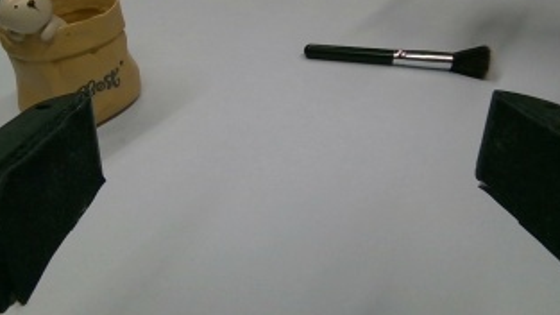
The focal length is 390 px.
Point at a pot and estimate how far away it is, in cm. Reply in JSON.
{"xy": [74, 51], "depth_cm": 23.8}
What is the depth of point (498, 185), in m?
0.09
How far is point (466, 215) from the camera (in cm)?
20.6
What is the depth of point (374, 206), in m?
0.21
